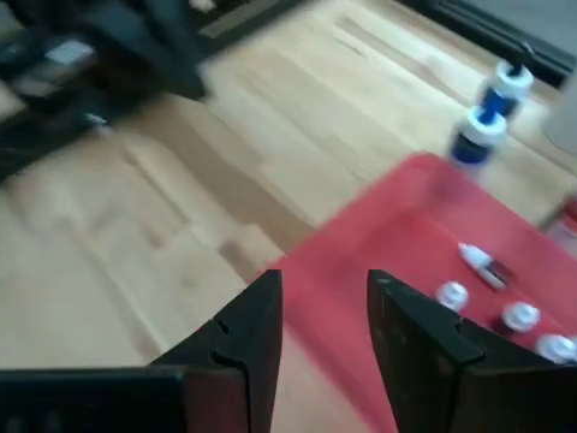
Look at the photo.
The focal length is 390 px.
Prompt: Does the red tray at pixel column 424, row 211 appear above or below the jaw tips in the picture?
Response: above

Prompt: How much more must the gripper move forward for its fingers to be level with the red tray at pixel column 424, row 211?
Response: 0.254 metres

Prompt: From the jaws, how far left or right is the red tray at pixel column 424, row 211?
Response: 0.115 metres to the right

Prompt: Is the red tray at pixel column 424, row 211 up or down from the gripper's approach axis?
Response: down

